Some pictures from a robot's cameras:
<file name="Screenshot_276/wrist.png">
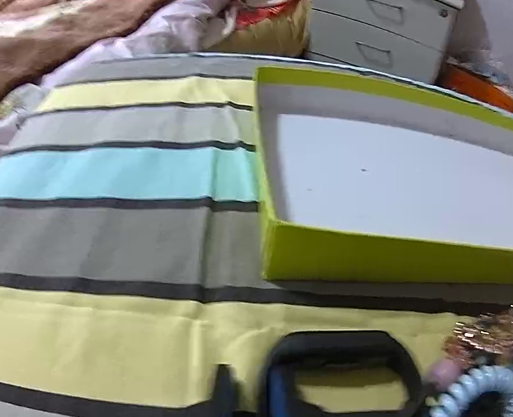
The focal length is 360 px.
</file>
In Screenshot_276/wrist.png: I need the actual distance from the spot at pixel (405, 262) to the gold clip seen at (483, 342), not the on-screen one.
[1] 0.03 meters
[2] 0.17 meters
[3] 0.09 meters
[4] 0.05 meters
[4] 0.05 meters
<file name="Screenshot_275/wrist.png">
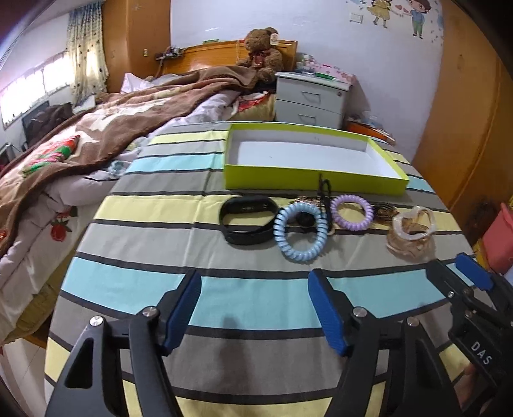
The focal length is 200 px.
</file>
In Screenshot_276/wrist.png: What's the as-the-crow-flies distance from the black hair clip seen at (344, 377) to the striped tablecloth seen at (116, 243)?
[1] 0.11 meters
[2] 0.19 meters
[1] 0.11 meters
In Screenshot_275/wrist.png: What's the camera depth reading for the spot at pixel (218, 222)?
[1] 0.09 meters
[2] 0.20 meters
[2] 0.20 meters
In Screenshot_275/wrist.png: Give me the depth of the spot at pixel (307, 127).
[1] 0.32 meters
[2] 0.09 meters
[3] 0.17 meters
[1] 0.32 meters
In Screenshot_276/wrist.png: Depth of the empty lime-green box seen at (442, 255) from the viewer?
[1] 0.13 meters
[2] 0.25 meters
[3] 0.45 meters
[1] 0.13 meters
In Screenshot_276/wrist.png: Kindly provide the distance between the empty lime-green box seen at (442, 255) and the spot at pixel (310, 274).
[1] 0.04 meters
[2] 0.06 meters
[2] 0.06 meters
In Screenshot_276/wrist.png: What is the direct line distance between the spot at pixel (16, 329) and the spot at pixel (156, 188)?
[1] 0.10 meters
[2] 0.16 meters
[1] 0.10 meters
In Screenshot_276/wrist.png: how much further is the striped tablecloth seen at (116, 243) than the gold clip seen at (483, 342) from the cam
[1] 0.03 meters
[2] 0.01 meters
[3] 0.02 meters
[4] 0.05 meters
[1] 0.03 meters
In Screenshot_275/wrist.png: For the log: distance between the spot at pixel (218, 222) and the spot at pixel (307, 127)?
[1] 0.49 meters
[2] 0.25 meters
[2] 0.25 meters
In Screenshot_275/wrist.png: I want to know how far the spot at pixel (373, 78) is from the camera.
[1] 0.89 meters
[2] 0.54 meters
[1] 0.89 meters
